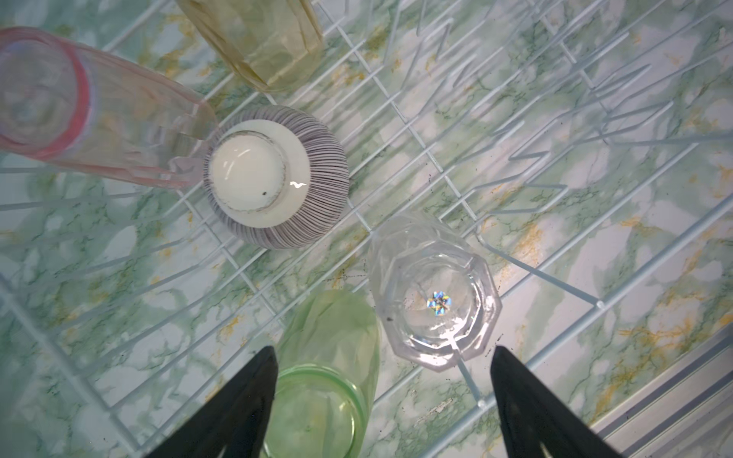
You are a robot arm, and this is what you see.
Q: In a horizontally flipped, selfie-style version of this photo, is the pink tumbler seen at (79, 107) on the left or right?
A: right
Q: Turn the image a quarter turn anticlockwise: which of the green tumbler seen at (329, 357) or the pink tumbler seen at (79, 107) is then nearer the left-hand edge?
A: the pink tumbler
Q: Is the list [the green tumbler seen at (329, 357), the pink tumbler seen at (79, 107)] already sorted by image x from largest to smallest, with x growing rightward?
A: yes
